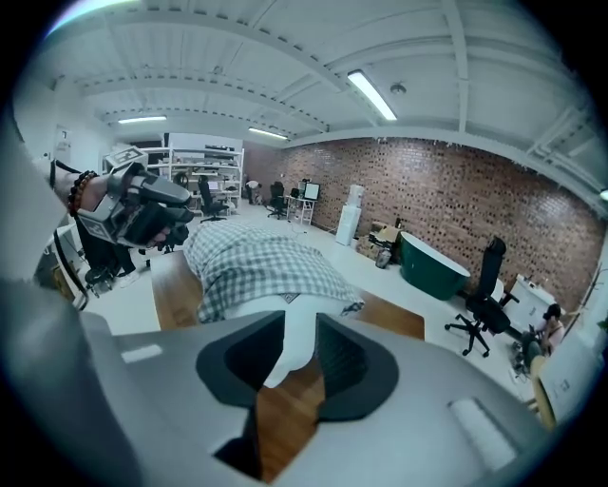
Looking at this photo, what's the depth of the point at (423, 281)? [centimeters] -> about 180.2 centimeters
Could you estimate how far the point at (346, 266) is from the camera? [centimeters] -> about 223.6 centimeters
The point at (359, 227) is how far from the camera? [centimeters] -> about 314.5 centimeters
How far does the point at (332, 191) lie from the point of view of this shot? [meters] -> about 3.576 meters
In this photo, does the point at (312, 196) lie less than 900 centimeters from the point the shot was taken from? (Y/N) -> Y
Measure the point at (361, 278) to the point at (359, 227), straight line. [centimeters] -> about 148.7 centimeters
